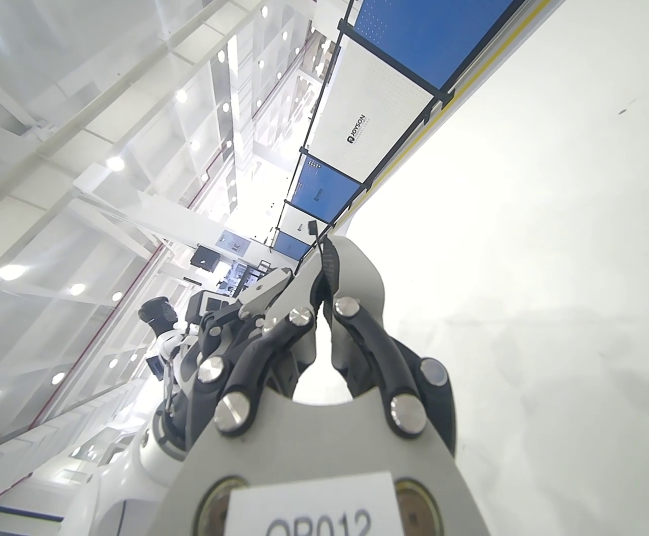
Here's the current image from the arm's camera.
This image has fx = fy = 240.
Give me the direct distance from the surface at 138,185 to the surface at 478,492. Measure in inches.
283.8 inches
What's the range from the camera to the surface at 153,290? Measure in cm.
675.4 centimetres
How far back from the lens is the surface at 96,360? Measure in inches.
234.4 inches
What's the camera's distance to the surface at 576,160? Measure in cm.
16.5 centimetres
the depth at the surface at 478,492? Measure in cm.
13.1 centimetres
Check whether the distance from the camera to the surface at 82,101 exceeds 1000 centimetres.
No
